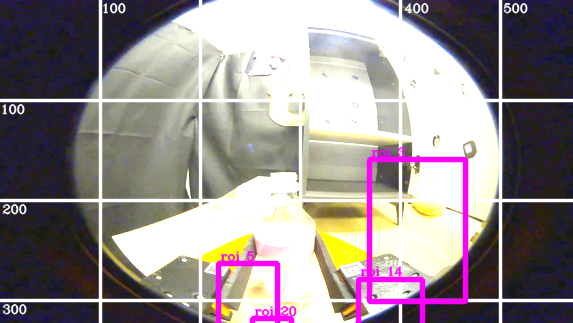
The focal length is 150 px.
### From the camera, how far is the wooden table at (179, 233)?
28.6cm

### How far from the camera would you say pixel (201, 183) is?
92.7cm

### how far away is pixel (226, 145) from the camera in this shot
89.6cm

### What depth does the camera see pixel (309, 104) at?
37.2cm

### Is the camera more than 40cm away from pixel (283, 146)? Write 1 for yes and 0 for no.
1

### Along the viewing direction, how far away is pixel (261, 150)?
86.9cm

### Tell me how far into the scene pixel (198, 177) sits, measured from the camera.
91.8cm

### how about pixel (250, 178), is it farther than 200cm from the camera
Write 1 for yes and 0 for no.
0

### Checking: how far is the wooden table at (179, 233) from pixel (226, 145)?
71.9cm

